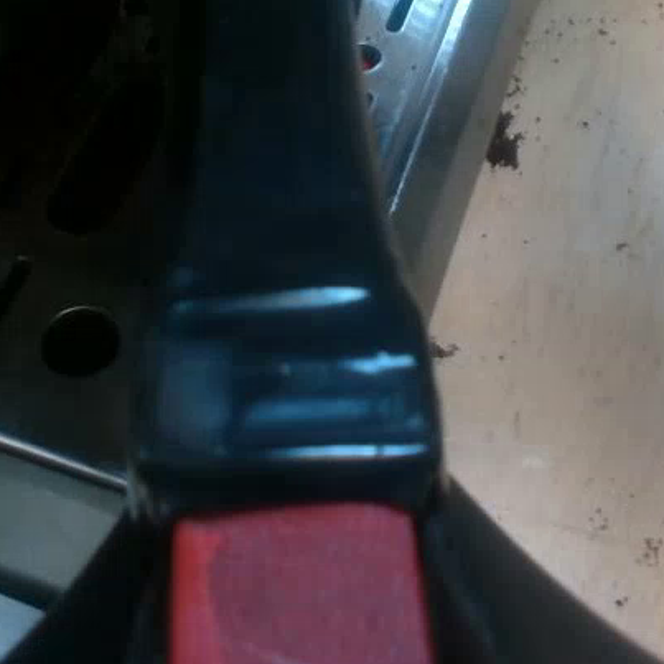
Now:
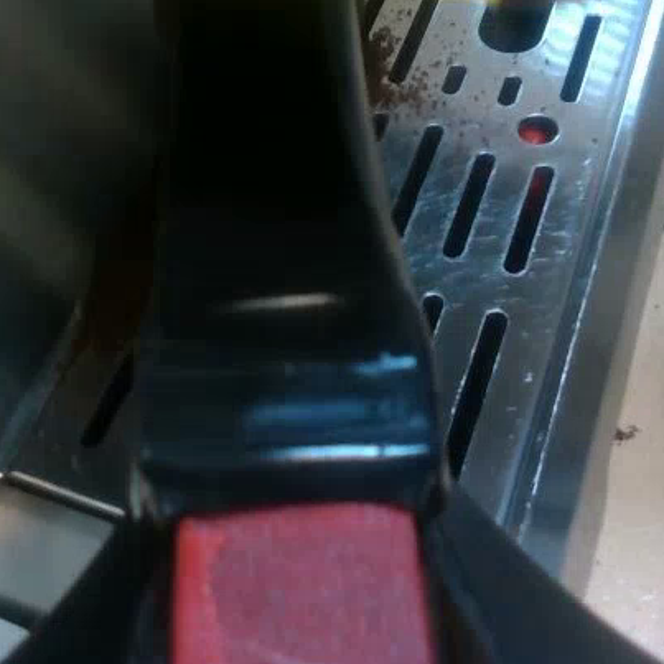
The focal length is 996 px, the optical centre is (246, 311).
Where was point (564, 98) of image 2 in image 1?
[389, 27]
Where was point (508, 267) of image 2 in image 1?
hidden
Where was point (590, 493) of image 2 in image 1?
hidden
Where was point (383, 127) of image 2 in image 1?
hidden
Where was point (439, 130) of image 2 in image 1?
hidden
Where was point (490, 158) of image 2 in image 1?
hidden
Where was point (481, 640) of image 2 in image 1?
on the gripper
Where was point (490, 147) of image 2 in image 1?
hidden
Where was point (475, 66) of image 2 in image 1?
out of view
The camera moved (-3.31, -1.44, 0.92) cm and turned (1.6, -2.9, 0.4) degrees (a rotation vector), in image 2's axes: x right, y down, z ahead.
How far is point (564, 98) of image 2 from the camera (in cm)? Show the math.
In image 1: (389, 27)
Lens distortion: small
With the camera's turn undone = (389, 27) rotated by (-1.6, 2.9, -0.4) degrees = (438, 53)
Shift in x = 438 - 564 = -126 px
Pixels from centre = 438 - 246 = 192 px
Depth = (focal length · move right - pixels from centre · move ahead) / shift = (996 · (-3.31) - 192 · 0.92) / (-126) = (-3296.76 - 176.64) / (-126) = -3473.4 / (-126) = 27.6 cm
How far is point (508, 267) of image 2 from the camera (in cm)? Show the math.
In image 1: hidden, so can't triangulate
Depth ≈ 25.0 cm
